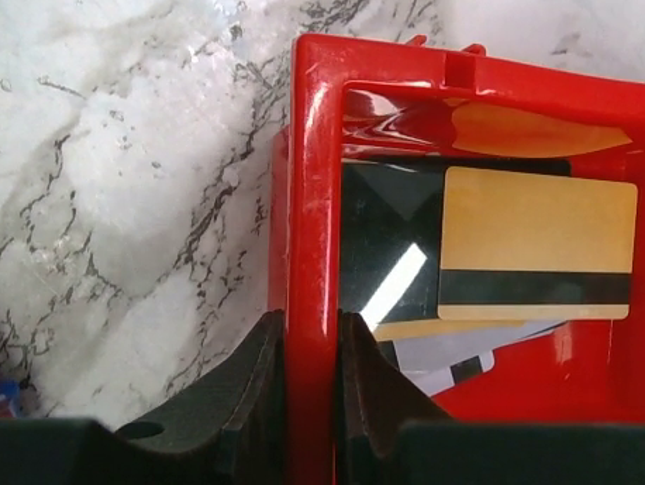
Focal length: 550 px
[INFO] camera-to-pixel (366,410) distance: 8.1 centimetres
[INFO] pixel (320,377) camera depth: 11.8 centimetres
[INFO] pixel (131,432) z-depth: 7.0 centimetres
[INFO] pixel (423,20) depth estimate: 19.3 centimetres
